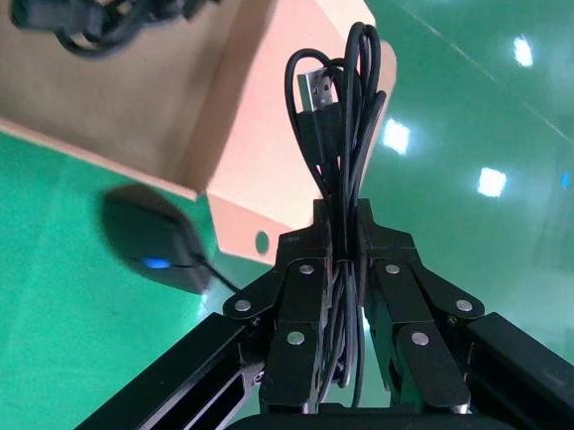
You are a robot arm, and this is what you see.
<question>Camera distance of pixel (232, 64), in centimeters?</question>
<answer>40.5</answer>
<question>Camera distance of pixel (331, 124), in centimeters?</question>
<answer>14.2</answer>
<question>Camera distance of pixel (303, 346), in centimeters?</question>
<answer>8.7</answer>
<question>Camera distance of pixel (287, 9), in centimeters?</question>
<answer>40.4</answer>
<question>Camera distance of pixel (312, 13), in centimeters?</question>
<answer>43.3</answer>
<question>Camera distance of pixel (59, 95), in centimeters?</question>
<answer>34.9</answer>
